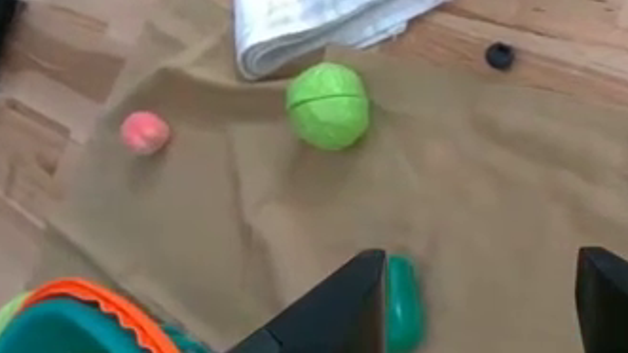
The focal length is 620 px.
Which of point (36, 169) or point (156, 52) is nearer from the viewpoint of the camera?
point (156, 52)

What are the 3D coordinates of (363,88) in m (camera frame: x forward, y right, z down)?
(0.374, 0.031, -0.053)

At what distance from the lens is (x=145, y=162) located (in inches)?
20.19

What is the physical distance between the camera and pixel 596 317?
0.09 metres

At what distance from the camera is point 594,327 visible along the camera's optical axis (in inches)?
3.52

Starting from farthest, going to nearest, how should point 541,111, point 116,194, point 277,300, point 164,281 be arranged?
point 116,194
point 164,281
point 277,300
point 541,111

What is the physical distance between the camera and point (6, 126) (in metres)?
0.66

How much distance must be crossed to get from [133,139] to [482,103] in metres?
0.27

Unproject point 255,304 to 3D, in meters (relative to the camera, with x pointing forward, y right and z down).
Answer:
(0.412, -0.035, 0.082)

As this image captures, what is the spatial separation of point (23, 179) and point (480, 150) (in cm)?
45.8

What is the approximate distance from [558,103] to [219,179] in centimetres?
24.7

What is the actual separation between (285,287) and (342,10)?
0.580 feet

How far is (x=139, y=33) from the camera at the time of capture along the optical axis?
55.5 cm

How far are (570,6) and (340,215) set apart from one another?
181 mm

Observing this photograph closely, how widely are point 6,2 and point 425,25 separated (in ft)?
1.63

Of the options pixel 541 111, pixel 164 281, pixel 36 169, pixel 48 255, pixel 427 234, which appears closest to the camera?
pixel 541 111

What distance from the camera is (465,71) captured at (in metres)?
0.35

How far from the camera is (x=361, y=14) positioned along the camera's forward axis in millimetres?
392

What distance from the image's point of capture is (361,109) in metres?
0.36

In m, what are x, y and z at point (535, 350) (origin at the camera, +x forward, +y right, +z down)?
(0.293, 0.110, 0.086)

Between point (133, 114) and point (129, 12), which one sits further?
point (129, 12)

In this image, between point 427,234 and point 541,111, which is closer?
point 541,111

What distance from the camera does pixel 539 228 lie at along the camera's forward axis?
30.3cm
